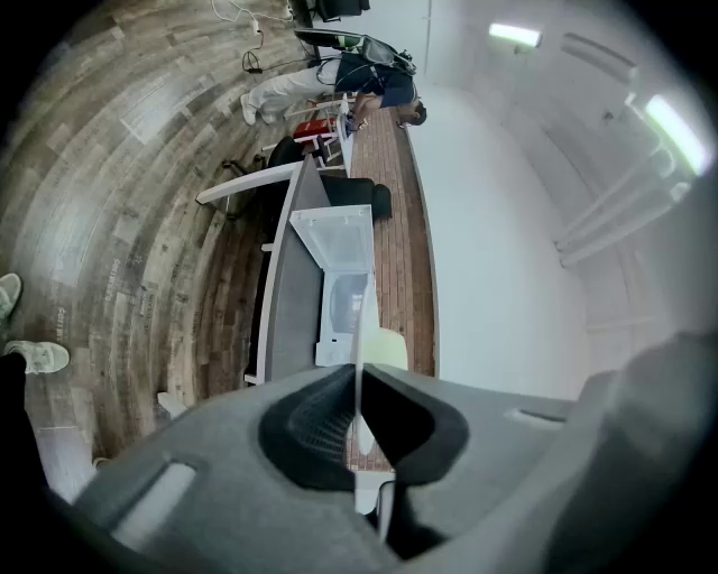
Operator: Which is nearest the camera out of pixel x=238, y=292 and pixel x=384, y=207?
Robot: Pixel x=238, y=292.
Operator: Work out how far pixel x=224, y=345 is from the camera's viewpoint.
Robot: About 0.98 meters.
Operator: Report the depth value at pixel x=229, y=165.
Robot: About 0.88 meters.
